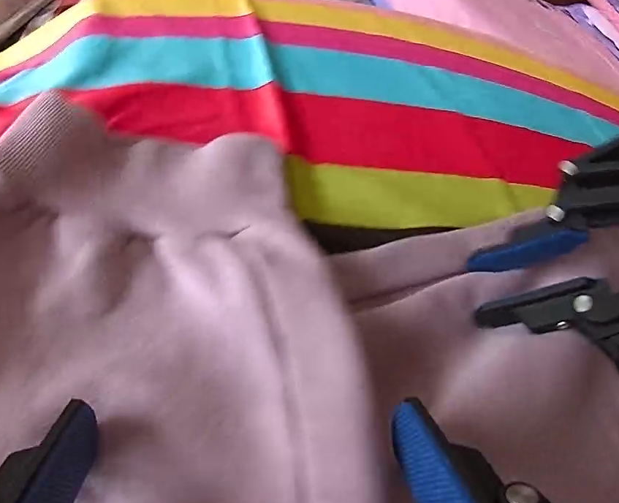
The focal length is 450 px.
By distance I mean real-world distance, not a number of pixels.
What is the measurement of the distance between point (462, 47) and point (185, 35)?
0.864 ft

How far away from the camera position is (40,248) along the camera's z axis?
0.141m

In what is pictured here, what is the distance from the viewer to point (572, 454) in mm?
151

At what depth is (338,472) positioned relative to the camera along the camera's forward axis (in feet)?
0.351

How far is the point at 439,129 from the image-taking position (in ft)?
0.943

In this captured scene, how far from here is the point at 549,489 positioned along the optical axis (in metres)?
0.140

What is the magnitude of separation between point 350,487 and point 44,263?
12.3cm

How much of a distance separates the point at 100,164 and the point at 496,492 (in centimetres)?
18.2

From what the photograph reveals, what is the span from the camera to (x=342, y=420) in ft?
0.377

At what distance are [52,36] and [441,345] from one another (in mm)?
338

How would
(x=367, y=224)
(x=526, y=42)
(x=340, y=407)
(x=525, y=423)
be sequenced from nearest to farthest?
(x=340, y=407)
(x=525, y=423)
(x=367, y=224)
(x=526, y=42)

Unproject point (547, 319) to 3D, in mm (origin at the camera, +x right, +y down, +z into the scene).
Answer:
(95, 25, 160)

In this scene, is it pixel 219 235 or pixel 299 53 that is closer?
pixel 219 235

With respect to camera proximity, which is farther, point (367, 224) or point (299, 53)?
point (299, 53)

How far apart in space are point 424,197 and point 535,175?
11.5cm

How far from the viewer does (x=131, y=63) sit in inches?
10.04

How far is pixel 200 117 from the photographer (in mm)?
235

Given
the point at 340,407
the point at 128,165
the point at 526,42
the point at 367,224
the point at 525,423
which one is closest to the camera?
the point at 340,407

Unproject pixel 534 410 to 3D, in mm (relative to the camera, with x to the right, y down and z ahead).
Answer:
(91, 59, 155)

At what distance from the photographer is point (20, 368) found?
11.2cm

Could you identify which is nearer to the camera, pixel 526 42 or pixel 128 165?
pixel 128 165

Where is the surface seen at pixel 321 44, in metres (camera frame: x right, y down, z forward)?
(0.013, -0.156, 0.319)

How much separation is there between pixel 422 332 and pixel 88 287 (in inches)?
4.75
